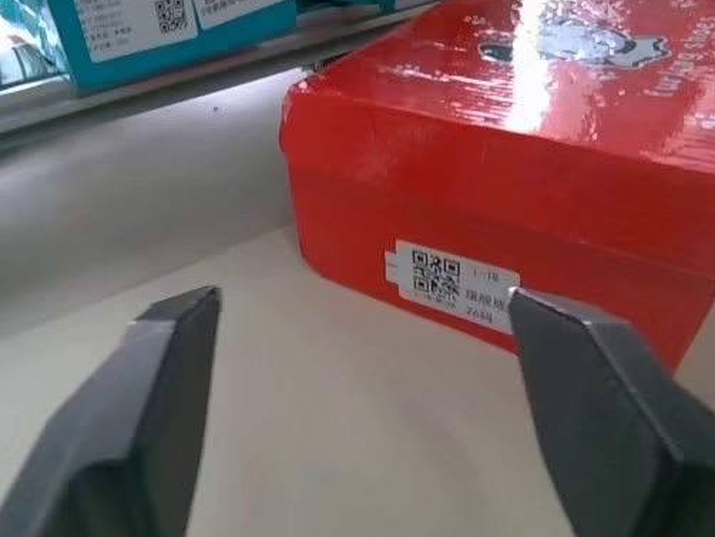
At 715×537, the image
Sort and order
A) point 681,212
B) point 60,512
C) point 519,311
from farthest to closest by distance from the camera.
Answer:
1. point 681,212
2. point 519,311
3. point 60,512

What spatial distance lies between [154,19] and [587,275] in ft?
0.66

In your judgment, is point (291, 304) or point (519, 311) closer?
point (519, 311)

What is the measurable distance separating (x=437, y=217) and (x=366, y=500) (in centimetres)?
8.7

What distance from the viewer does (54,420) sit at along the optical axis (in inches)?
2.58

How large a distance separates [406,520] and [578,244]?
87mm

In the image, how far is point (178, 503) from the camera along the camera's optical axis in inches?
2.92

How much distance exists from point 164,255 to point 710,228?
18.3 cm

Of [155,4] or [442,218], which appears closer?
[442,218]

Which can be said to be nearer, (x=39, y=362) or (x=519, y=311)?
(x=519, y=311)

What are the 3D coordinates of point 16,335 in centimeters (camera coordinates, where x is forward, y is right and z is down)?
(19.1, -12.1, 2.4)

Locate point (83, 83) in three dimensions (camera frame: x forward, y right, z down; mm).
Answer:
(233, -117, -79)

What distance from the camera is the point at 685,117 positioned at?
160 millimetres

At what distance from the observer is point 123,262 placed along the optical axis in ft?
0.73

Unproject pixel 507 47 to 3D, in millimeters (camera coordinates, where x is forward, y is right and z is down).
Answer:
(210, 54, -81)

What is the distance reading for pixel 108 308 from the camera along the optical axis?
7.91 inches

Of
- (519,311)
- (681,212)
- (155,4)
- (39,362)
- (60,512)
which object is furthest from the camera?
(155,4)

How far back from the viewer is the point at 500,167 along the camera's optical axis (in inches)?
6.31

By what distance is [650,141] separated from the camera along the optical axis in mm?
148

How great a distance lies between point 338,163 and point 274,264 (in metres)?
0.05

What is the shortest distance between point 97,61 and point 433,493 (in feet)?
0.70

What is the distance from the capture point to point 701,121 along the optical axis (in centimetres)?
15.7

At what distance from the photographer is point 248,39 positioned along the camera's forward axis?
266 millimetres
